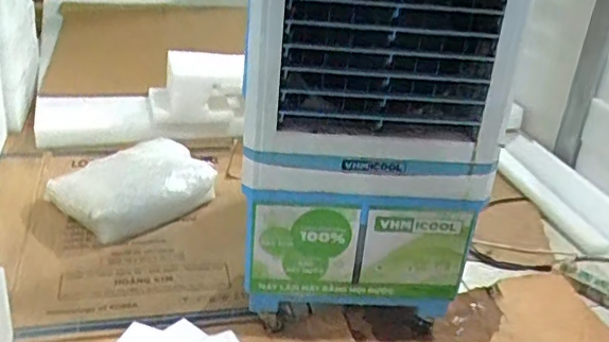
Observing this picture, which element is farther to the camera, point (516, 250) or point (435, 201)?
point (516, 250)

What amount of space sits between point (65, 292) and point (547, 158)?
1471 mm

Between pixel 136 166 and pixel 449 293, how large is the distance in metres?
0.875

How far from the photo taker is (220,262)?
1567mm

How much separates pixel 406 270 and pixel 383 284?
0.056 metres

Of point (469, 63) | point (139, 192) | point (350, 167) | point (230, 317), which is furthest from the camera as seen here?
point (139, 192)

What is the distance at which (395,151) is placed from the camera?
1.138 meters

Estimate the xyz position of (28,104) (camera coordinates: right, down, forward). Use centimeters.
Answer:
(-86.5, -20.8, 201.2)

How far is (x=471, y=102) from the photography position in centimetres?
112.4

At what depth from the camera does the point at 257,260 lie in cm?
124.0

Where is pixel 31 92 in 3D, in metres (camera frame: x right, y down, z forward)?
(-0.889, -0.254, 2.091)

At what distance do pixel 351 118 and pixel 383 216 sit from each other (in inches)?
8.31

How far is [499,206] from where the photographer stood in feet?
6.153

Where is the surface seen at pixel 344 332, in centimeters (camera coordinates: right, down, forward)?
(8.4, 34.2, 135.7)

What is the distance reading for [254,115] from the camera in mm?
1100

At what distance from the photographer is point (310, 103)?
1082 millimetres

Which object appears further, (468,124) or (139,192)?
(139,192)

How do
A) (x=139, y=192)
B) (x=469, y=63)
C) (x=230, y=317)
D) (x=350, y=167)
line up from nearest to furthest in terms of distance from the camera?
1. (x=469, y=63)
2. (x=350, y=167)
3. (x=230, y=317)
4. (x=139, y=192)

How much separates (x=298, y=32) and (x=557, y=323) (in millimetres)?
918

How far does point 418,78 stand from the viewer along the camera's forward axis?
1099 mm

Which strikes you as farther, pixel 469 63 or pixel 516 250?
pixel 516 250

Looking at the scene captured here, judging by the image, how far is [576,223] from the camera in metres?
2.059

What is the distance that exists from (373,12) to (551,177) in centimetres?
118.4
